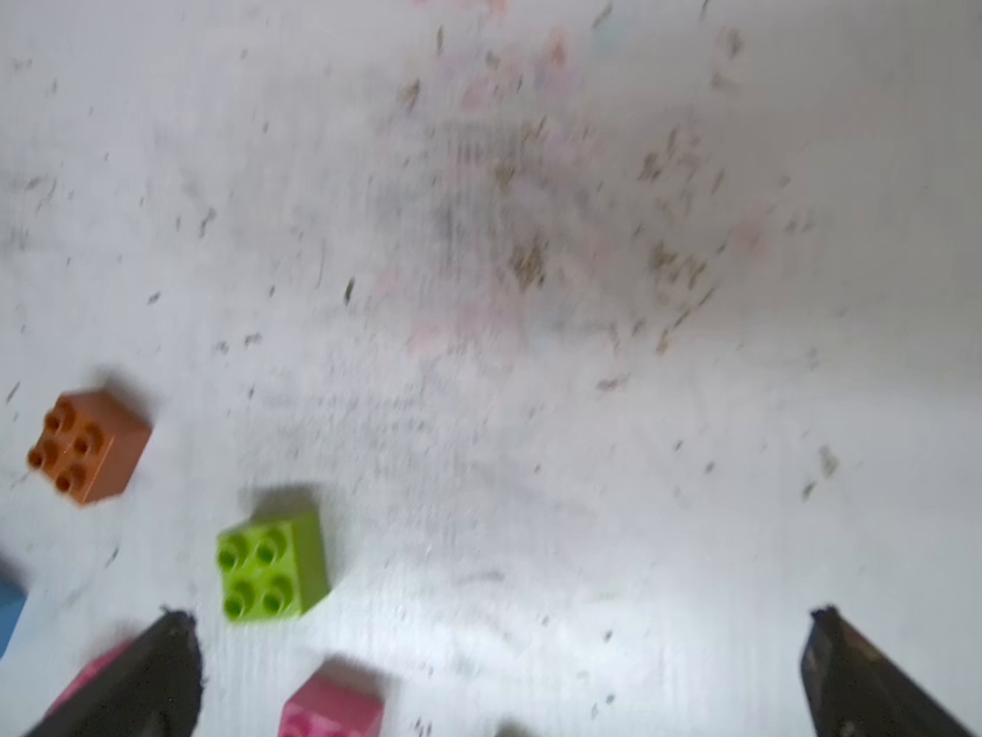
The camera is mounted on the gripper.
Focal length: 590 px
Query: If the image is revealed gradually from the bottom up, which of the orange brick at (93, 441) or the lime green lego block at (273, 576) appears first?
Result: the lime green lego block
Query: Hauling the pink lego brick at (332, 719) over to the orange brick at (93, 441), which side of the pink lego brick at (332, 719) is the leading side, left or right?
Result: left
Query: If this photo were flipped left to right, would the lime green lego block at (273, 576) appear to the left or right of the orange brick at (93, 441)?
Result: left
Query: To lose sight of the lime green lego block at (273, 576) as quickly as possible by panning, which way should the camera go, right or left?
Result: right
Query: To drag a selection box from the center of the pink lego brick at (332, 719) to the center of the orange brick at (93, 441) in top-origin pixel coordinates, would the y displacement be negative or positive?
Result: negative
